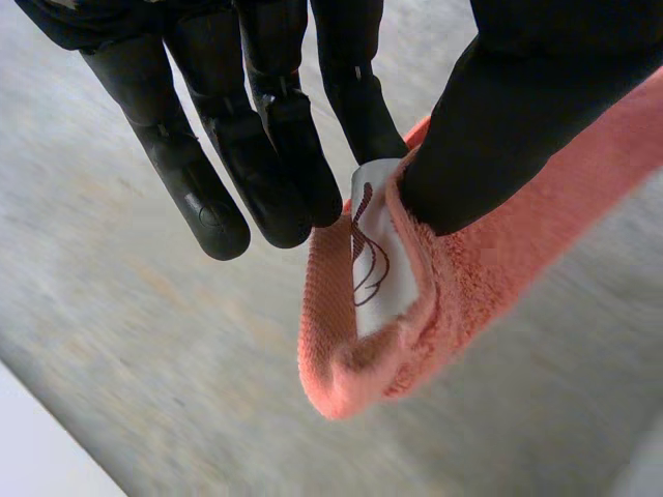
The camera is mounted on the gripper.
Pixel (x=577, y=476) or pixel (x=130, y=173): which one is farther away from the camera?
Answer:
pixel (x=130, y=173)
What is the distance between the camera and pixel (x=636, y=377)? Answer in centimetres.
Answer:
48.5cm
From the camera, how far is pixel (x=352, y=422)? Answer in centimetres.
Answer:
50.6cm
